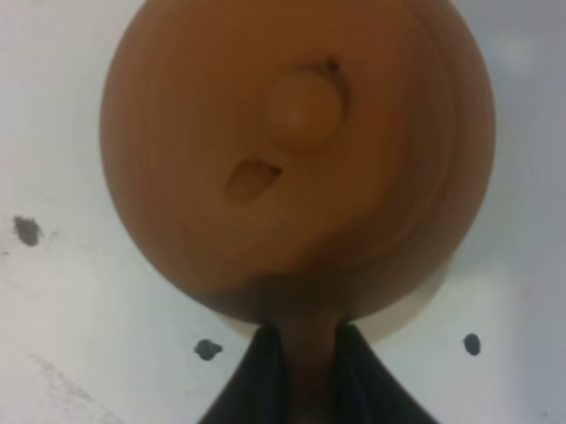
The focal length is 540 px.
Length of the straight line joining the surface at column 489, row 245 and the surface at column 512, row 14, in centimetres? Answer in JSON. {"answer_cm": 8.9}
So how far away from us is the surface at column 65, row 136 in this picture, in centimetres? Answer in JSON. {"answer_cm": 19.8}
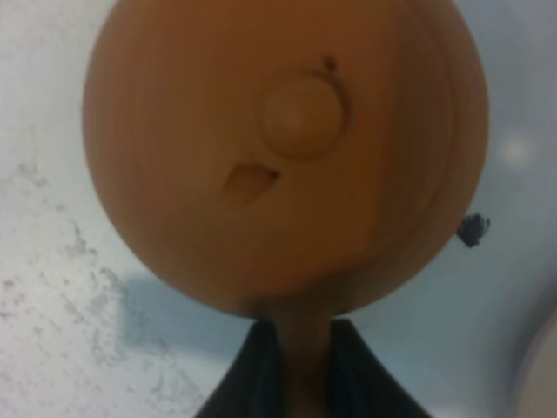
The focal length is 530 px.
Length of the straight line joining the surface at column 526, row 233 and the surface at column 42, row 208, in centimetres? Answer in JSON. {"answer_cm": 13.9}
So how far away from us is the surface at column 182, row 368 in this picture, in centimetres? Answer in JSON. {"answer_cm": 15.5}
